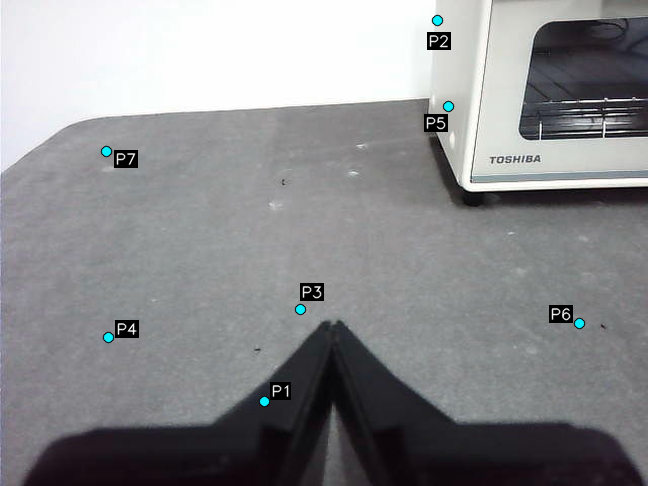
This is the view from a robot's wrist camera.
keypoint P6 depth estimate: 29.4 cm
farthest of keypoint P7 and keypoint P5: Keypoint P7
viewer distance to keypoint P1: 8.6 cm
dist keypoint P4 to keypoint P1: 26.0 cm
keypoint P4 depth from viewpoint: 30.6 cm
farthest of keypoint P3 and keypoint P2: Keypoint P2
